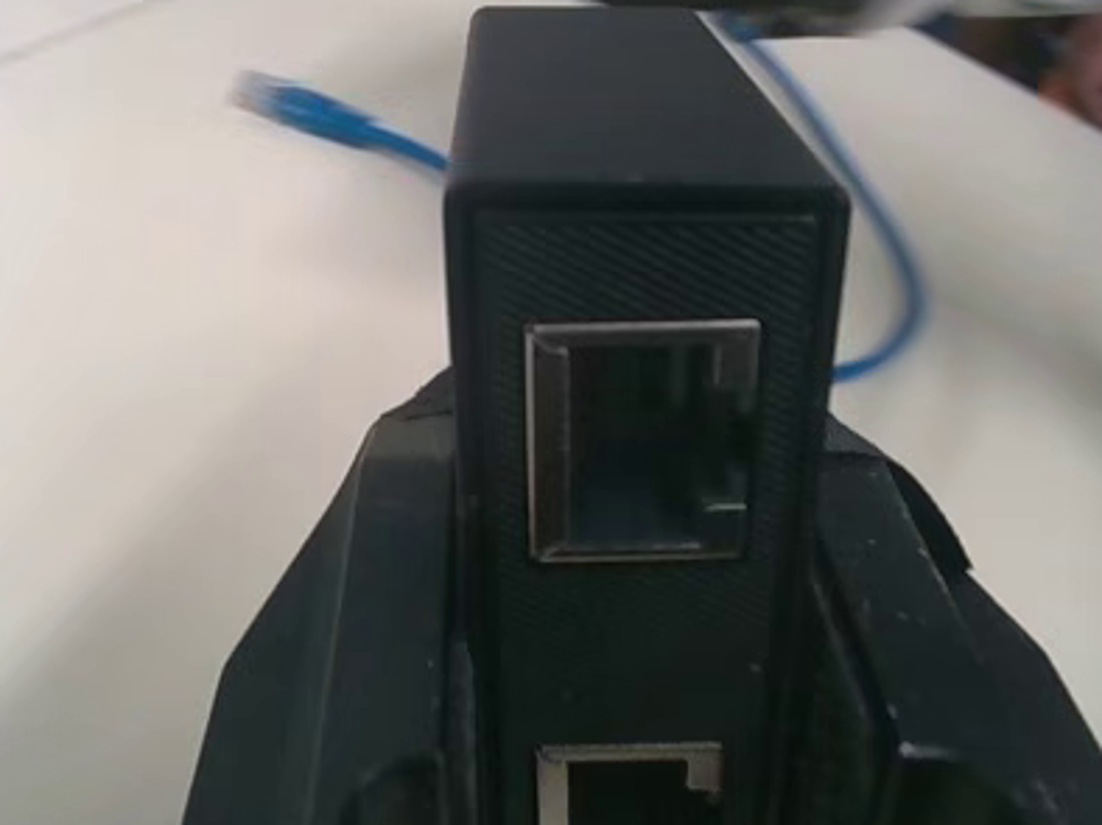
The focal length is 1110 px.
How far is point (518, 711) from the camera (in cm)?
6.7
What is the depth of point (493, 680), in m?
0.067
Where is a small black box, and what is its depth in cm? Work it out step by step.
Pixel: (647, 233)
Edges: (460, 489), (812, 489)
Apparent size = 812 - 460 = 352 px
Physical size ~ 2.0 cm
Distance from the camera = focal length * physical size / apparent size = 1110 * 2.0 / 352 = 6.3 cm
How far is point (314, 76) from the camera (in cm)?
35.6
